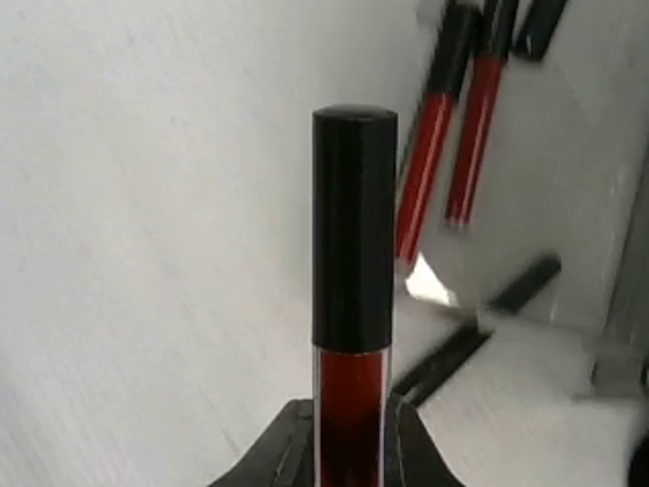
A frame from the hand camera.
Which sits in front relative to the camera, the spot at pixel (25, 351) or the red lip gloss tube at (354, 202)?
red lip gloss tube at (354, 202)
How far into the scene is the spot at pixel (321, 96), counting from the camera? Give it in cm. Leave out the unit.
35.8
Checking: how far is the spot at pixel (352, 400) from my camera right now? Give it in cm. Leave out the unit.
13.4
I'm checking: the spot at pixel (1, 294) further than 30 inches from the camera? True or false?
false
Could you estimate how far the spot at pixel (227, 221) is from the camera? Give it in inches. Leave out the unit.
13.6
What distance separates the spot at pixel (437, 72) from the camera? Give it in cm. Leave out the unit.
29.6
